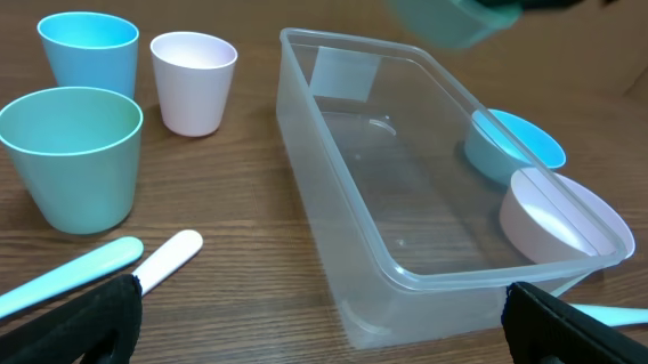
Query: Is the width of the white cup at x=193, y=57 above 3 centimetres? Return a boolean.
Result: true
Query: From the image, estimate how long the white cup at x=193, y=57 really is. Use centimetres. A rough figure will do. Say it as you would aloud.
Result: ten centimetres
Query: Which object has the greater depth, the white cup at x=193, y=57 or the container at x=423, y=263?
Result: the white cup
